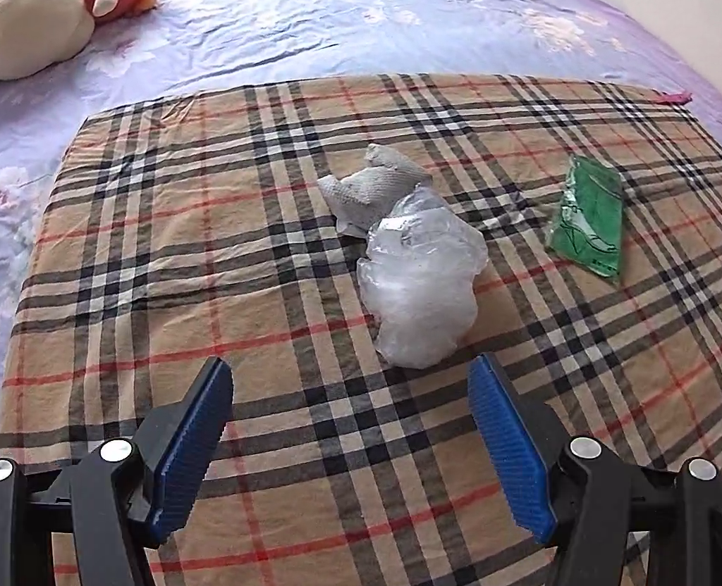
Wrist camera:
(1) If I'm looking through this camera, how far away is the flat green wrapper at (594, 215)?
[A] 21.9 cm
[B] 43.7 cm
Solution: [A]
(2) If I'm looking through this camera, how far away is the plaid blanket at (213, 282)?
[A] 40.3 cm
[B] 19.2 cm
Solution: [B]
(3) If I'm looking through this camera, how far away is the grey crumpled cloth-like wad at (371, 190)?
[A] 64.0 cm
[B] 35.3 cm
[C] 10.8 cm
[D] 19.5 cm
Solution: [D]
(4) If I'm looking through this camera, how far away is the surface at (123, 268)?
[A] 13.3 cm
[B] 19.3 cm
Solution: [B]
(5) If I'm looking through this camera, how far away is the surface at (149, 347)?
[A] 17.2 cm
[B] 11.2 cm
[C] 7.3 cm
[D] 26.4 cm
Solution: [A]
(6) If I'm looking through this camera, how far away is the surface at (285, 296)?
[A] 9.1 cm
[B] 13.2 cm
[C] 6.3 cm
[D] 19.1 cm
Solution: [D]
